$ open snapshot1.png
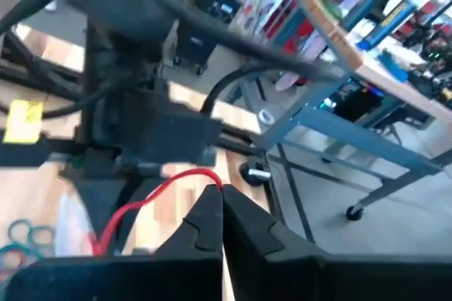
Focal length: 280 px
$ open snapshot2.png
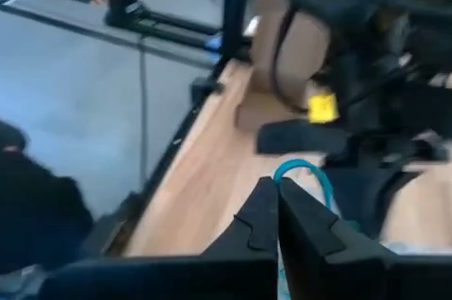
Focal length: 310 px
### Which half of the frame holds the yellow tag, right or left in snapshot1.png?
Left

